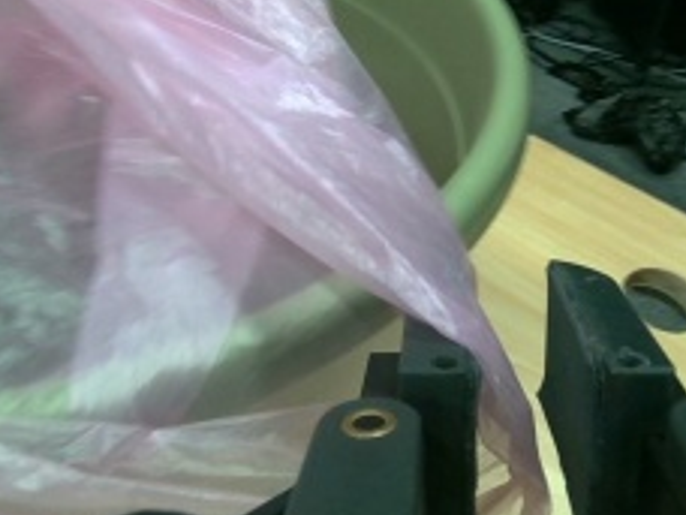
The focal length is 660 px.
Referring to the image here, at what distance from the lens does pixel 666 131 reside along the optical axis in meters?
1.435

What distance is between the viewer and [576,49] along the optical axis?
1811 mm

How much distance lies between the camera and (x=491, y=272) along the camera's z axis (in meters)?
0.366

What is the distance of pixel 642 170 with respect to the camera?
4.847 feet

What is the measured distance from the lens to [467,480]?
2.98 inches

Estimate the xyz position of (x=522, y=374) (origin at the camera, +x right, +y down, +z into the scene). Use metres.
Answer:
(0.090, 0.059, 0.318)

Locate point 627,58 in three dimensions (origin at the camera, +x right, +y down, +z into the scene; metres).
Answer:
(0.765, -0.538, 1.672)

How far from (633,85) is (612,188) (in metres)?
1.485

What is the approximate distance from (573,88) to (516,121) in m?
1.730

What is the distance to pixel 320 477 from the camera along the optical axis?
0.202ft

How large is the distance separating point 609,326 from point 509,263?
301 mm

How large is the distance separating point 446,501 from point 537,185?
37.2 centimetres

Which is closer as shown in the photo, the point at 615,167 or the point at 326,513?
the point at 326,513

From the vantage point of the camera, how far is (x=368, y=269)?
0.090 meters

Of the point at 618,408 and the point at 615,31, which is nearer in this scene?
the point at 618,408

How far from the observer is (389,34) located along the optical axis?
0.210 m

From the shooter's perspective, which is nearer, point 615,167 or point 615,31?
point 615,167
